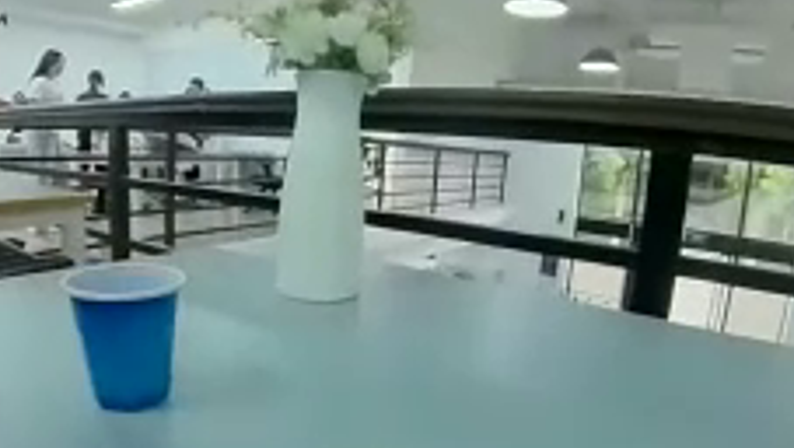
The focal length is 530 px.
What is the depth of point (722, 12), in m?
4.615
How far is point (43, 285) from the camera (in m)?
0.536
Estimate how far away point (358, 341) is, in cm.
45.6
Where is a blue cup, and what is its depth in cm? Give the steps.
Position in the image: (124, 334)
Endpoints: (78, 337), (173, 337)
Span in pixels = 173 - 78 = 95 px
True span ~ 5.4 cm
Depth = focal length * true span / span in pixels = 530 * 5.4 / 95 = 30.1 cm
